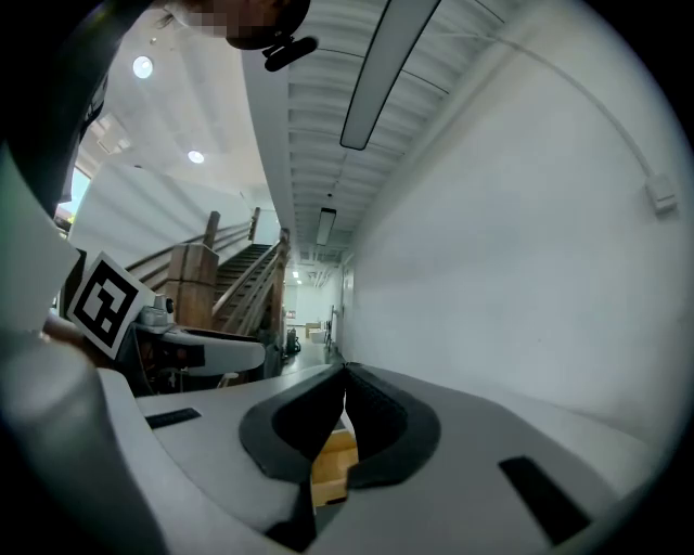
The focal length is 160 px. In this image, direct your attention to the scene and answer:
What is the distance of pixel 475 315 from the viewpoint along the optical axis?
0.683 metres

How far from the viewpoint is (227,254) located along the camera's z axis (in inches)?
130.09

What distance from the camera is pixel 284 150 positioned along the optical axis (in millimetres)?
1271

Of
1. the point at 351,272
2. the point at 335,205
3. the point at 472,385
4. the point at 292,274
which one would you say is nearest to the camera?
the point at 472,385

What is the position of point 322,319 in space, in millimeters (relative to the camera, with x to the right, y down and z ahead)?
(-674, 1093, 4363)

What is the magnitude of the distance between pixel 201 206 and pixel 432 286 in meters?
3.584

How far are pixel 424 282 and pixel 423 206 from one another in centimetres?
60.5

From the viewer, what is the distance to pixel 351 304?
10.125 ft

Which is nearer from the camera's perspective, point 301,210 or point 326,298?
point 301,210

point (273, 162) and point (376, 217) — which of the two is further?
point (376, 217)

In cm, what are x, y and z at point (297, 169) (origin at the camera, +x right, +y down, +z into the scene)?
(-60.7, -134.3, 173.5)

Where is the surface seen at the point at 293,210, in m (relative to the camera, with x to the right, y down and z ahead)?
(-0.877, -1.115, 2.472)

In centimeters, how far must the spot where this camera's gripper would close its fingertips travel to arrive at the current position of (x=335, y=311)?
407.5

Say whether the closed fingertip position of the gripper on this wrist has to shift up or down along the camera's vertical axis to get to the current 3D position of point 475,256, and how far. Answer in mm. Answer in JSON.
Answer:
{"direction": "up", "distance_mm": 172}

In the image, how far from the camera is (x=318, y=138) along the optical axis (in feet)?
4.299

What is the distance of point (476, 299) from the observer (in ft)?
2.256

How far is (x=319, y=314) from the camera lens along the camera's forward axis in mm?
4342

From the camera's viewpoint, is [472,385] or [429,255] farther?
[429,255]

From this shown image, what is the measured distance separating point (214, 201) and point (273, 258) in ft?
6.639

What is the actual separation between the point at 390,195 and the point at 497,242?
1424 millimetres

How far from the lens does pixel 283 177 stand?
5.292ft

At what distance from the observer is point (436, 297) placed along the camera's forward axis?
983 mm

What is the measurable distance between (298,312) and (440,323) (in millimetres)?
3826

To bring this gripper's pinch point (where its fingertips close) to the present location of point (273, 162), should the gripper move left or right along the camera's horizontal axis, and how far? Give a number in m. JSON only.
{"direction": "left", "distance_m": 0.743}

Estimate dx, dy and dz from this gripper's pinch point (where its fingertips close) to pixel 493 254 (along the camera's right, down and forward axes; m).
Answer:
(0.691, -0.171, 0.501)

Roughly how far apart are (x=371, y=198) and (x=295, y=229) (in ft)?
5.228

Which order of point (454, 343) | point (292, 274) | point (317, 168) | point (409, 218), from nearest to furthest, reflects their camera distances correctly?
point (454, 343)
point (409, 218)
point (317, 168)
point (292, 274)
